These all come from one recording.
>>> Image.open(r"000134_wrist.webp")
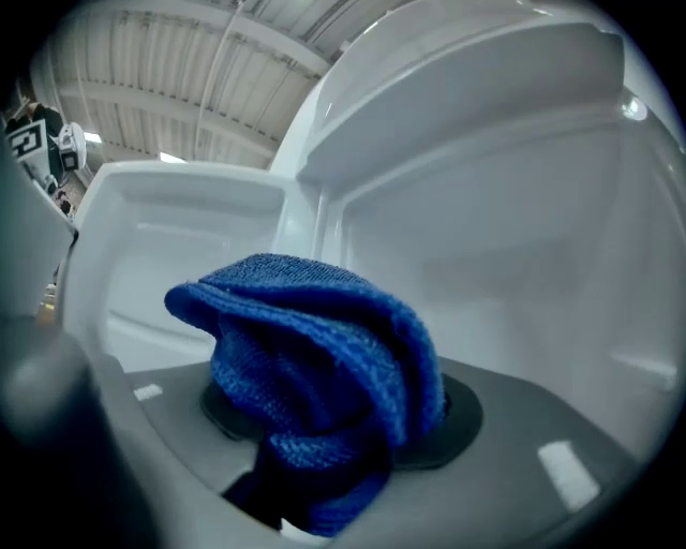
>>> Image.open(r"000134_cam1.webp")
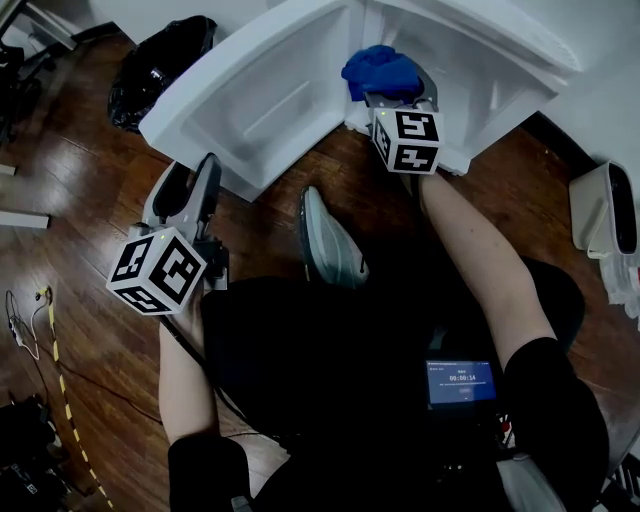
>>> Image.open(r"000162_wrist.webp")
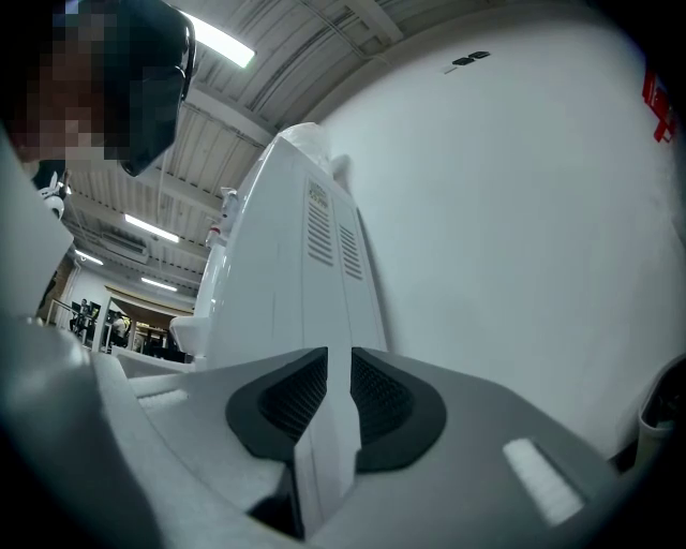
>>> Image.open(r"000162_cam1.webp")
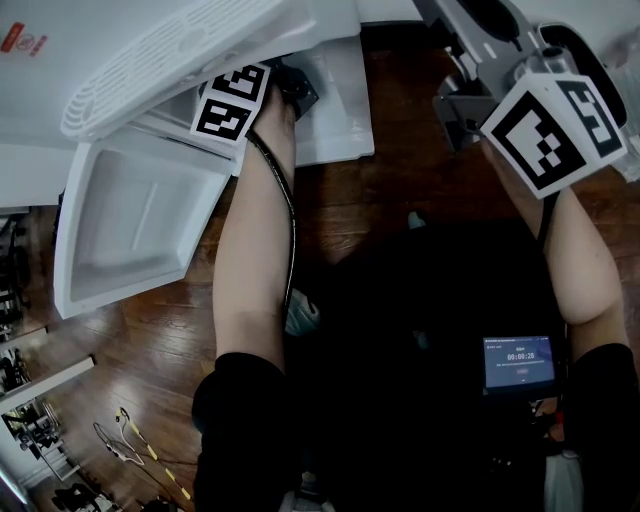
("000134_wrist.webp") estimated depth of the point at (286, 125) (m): 1.9
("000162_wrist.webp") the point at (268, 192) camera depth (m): 0.2
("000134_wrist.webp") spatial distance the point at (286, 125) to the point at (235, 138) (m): 0.8
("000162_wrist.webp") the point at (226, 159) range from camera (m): 1.8
